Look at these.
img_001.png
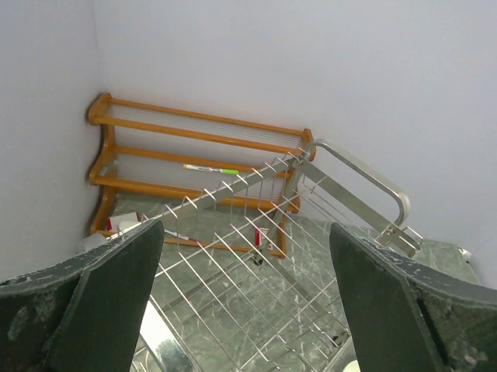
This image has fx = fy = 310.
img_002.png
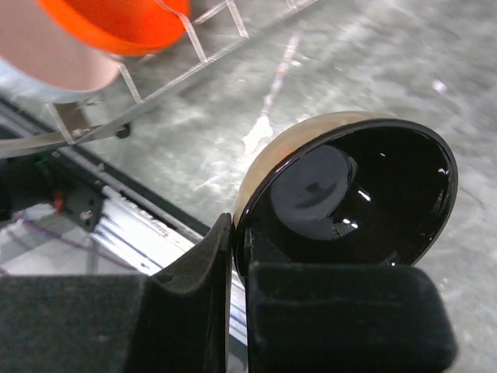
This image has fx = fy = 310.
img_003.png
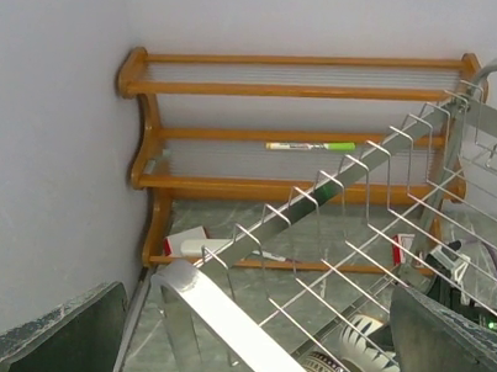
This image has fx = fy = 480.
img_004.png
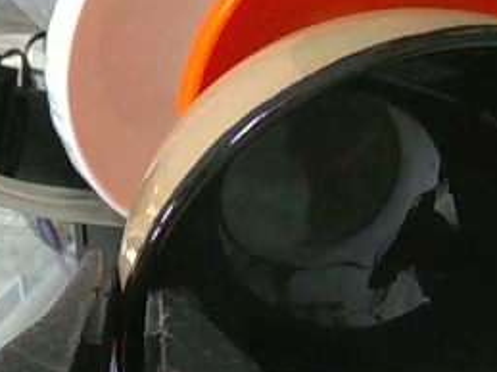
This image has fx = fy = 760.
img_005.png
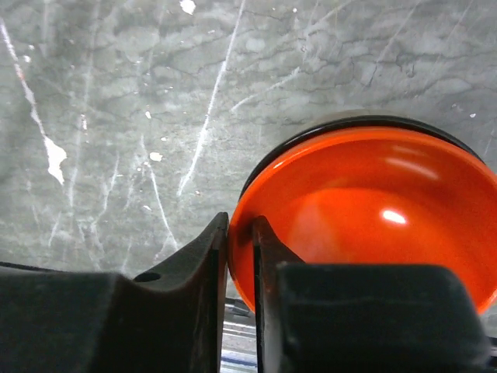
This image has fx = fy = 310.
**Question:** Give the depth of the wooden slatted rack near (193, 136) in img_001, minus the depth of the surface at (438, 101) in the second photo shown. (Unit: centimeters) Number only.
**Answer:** 44.1

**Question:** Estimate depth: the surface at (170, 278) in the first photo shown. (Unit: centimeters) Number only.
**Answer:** 71.6

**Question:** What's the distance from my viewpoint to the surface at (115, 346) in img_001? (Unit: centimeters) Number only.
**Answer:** 9.9

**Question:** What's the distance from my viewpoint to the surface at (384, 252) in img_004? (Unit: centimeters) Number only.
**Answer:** 19.0

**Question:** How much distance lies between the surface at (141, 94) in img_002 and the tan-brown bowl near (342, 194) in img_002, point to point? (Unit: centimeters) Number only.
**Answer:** 24.8

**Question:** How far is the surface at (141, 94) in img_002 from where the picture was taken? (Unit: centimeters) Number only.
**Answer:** 32.8

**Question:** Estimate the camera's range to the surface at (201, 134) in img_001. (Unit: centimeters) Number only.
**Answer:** 67.2

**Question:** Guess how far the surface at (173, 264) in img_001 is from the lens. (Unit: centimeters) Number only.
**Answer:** 74.6

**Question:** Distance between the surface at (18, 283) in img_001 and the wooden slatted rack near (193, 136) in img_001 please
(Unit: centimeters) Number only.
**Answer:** 62.0

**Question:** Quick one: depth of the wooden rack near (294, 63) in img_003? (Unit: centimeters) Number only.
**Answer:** 73.3

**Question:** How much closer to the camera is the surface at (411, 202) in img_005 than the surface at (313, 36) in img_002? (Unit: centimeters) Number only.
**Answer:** 9.7

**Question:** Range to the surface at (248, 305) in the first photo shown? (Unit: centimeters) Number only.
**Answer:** 71.0

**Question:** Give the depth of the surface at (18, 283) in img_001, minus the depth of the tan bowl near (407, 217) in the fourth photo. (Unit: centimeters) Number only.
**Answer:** -12.0

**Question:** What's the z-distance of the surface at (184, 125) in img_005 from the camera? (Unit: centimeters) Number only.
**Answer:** 19.3

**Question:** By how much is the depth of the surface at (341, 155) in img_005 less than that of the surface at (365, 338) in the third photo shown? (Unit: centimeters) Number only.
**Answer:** 38.6

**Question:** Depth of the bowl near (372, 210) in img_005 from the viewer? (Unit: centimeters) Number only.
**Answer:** 15.9

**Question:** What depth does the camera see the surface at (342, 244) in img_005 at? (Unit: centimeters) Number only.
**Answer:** 16.8

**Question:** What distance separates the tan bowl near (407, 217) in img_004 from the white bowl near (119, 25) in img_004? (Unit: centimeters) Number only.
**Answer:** 10.5

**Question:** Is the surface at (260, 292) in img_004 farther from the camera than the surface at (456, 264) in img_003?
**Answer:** No.

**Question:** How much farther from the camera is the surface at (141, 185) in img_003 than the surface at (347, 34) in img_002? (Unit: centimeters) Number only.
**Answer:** 51.7

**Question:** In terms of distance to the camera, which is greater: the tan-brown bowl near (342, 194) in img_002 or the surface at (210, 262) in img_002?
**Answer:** tan-brown bowl near (342, 194) in img_002

